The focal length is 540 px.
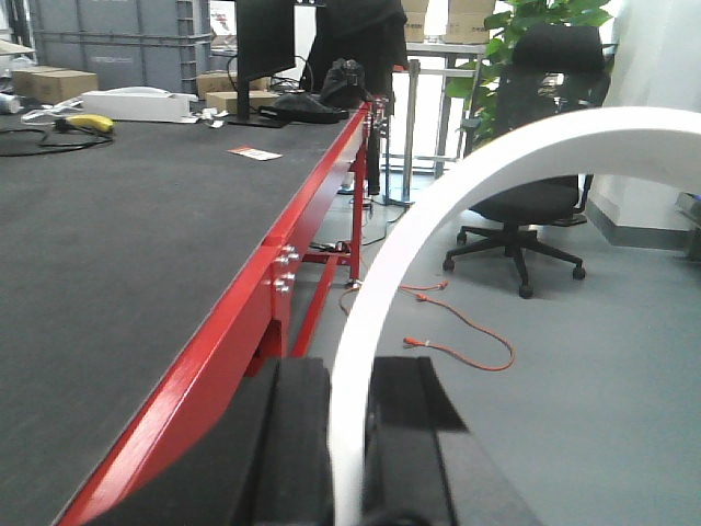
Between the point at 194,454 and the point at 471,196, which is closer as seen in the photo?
the point at 194,454

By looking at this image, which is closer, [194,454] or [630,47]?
[194,454]

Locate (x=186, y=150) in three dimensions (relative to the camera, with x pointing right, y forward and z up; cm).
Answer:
(-36.9, 134.1, 22.2)

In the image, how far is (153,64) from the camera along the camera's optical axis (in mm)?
2043

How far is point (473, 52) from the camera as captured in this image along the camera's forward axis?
3120mm

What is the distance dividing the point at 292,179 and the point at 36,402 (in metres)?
0.734

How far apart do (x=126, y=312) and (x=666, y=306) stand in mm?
2313

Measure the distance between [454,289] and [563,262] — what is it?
0.663 metres

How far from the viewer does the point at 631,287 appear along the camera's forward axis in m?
2.409

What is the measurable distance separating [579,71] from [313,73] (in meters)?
1.211

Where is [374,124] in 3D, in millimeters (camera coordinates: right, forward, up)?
(154, 2188, 471)

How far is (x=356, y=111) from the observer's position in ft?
6.592

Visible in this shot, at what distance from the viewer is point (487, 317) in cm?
216.6

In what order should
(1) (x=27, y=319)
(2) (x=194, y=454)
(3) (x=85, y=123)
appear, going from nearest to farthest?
(2) (x=194, y=454) < (1) (x=27, y=319) < (3) (x=85, y=123)

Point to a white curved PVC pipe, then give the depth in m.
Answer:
(460, 196), 0.122 m

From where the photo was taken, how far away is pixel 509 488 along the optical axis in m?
0.074

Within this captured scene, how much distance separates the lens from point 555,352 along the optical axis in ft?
6.408

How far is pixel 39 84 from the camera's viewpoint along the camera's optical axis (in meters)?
1.797
